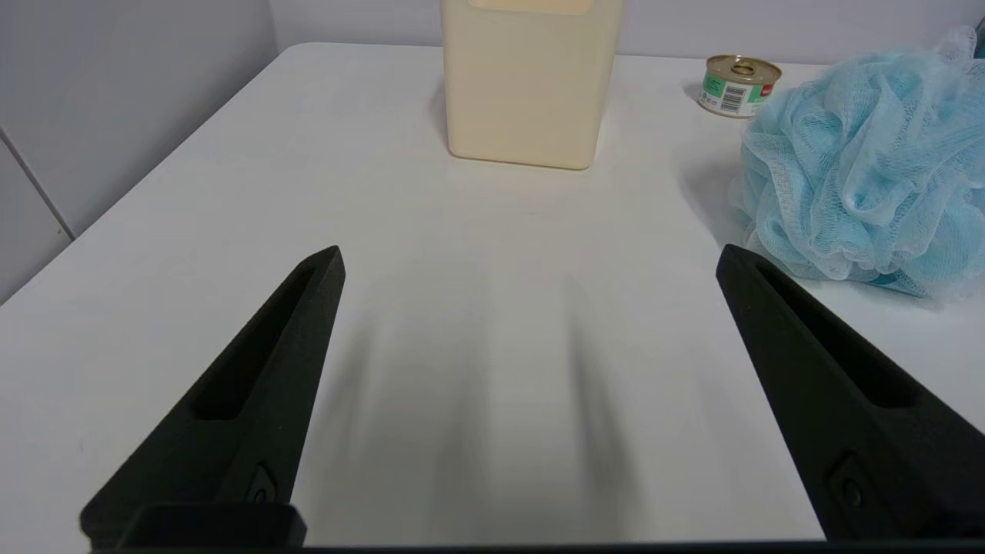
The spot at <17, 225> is 2.1 cm above the table.
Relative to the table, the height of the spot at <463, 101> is 4.7 cm.
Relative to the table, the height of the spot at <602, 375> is 0.0 cm.
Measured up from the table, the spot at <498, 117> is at 3.8 cm.
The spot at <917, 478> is 12.2 cm above the table.
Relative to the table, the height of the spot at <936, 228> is 5.5 cm.
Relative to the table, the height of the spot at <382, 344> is 0.0 cm.
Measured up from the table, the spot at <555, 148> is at 1.9 cm.
